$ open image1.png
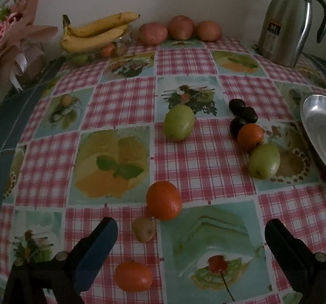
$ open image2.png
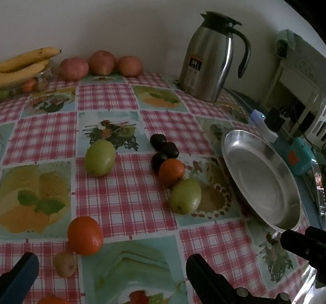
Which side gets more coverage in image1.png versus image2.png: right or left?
Left.
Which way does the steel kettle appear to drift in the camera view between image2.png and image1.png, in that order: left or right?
Right.
